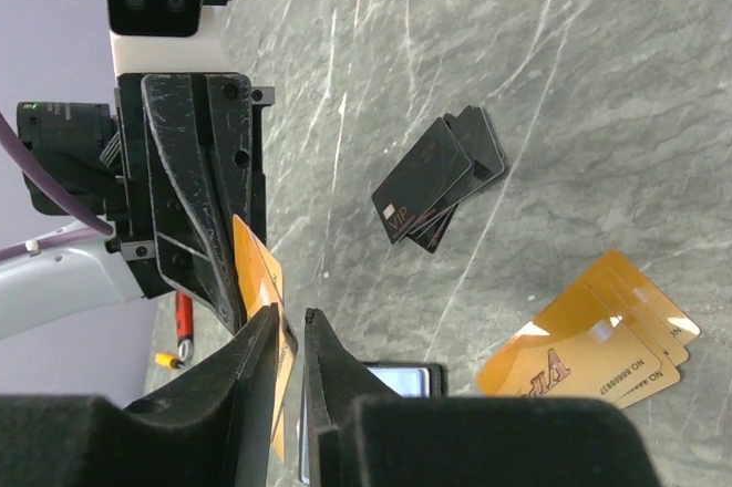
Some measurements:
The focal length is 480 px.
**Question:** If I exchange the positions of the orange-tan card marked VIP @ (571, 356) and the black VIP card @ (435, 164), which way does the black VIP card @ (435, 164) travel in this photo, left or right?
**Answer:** Right.

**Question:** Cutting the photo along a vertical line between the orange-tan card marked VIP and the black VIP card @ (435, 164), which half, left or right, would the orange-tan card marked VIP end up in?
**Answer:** Right.

